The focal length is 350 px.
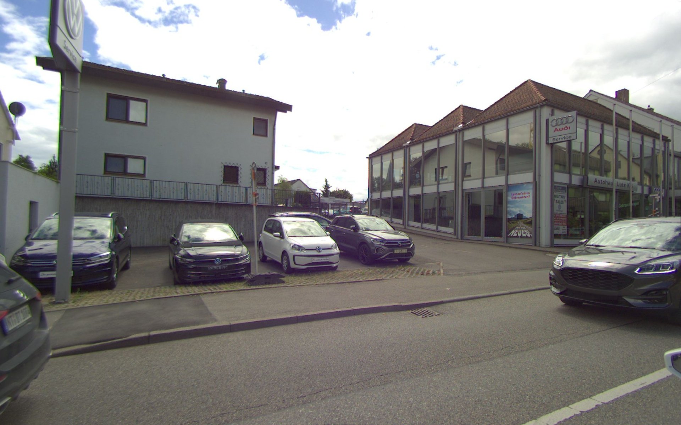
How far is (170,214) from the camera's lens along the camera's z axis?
16.8 m

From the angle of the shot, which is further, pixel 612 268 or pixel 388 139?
pixel 388 139

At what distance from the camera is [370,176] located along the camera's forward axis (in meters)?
29.5

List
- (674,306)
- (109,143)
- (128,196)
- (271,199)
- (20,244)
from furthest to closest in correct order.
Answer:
1. (271,199)
2. (109,143)
3. (128,196)
4. (674,306)
5. (20,244)

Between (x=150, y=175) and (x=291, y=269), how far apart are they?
41.3 ft

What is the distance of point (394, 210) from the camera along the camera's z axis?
31035 millimetres

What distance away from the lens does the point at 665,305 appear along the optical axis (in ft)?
17.6

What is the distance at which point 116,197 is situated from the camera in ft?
51.3

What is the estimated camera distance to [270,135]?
20.9m

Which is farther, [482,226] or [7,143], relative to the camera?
[7,143]

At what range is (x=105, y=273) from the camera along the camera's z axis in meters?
7.58

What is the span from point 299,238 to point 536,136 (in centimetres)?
1304

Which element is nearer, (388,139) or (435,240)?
(435,240)

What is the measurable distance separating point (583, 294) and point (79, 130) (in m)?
20.5

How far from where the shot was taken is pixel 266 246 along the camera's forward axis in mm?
10916

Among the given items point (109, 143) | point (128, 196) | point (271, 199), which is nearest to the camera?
point (128, 196)

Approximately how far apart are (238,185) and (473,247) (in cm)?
1302

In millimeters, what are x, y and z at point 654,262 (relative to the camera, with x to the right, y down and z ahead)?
(4741, 703, 5314)

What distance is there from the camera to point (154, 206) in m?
16.4

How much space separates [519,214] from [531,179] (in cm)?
171

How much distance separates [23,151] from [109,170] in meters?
41.8

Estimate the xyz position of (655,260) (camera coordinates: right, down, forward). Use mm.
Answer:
(4793, 667, 5360)

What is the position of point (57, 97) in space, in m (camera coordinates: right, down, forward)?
(-5.09, -2.02, 6.23)
